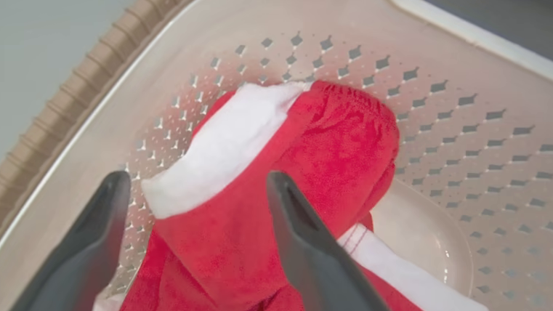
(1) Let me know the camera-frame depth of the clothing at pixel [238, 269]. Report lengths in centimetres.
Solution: 15.7cm
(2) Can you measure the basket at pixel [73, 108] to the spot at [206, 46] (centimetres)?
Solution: 6.3cm
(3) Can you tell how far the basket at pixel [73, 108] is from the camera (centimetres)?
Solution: 10.7cm
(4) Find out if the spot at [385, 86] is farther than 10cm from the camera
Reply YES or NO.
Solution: YES
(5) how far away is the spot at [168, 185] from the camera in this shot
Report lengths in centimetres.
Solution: 15.6cm
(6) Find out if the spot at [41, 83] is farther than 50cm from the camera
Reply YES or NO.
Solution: NO
